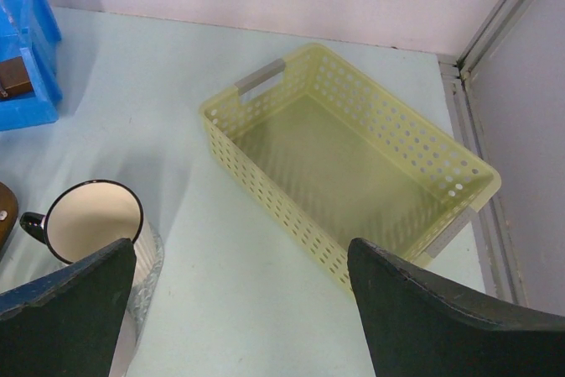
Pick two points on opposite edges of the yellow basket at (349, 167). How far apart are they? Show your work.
Actual span ≈ 29.2 cm
Opposite edges: (260, 70), (440, 250)
Span in the image = √((440 - 260)² + (250 - 70)²) = 255 px
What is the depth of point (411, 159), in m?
0.471
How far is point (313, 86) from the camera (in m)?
0.533
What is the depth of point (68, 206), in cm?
34.3
